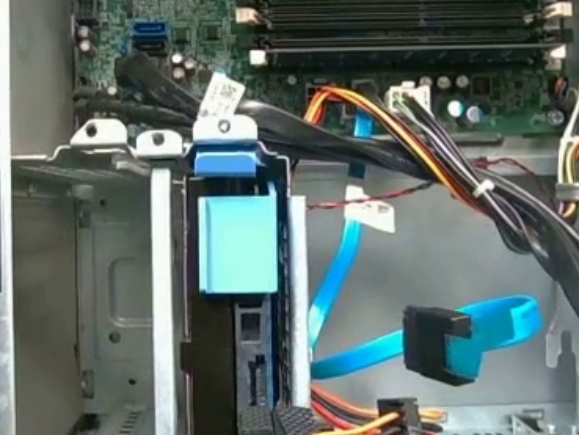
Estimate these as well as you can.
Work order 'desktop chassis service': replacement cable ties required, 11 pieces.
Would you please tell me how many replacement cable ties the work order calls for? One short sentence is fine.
The work order calls for 11 pieces.

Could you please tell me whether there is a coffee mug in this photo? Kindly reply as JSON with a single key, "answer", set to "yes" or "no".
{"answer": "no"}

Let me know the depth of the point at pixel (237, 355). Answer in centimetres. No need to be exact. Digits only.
17

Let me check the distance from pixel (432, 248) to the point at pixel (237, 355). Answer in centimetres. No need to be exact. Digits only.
18

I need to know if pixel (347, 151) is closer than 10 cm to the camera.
no

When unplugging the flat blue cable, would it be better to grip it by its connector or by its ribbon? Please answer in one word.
Connector

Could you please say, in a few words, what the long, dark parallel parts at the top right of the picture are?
Memory slots on a circuit board

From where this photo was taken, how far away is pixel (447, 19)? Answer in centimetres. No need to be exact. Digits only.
31

